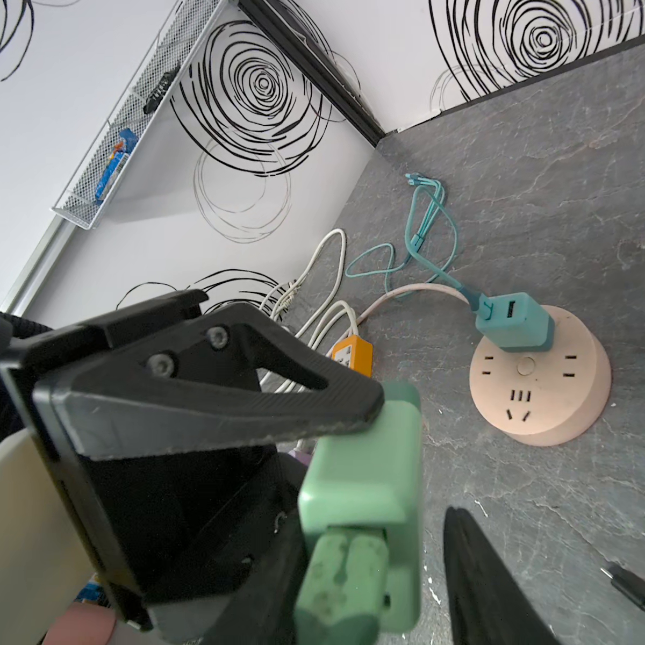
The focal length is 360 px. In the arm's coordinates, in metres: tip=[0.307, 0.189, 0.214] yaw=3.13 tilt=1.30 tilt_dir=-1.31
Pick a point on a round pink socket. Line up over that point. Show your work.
Round pink socket: at (536, 402)
Where the gripper would land: (618, 595)
Gap right in the picture ~ -0.003 m
Gap up in the picture ~ 0.106 m
Picture right, in the arm's axes = (cos(yaw), sin(yaw)) = (cos(3.13), sin(3.13)) = (-1.000, 0.012)
Picture up, in the arm's axes = (-sin(yaw), cos(yaw)) = (-0.012, -1.000)
Move = gap right * picture right + gap up * picture up = -0.003 * (-1.000, 0.012) + 0.106 * (-0.012, -1.000) = (0.002, -0.106) m
Target = tip + move = (0.307, 0.189) + (0.002, -0.106) = (0.309, 0.083) m
Length of the move = sqrt(0.002**2 + (-0.106)**2) = 0.106 m
Lined up already (within 0.02 m)? 0.106 >= 0.02, so no
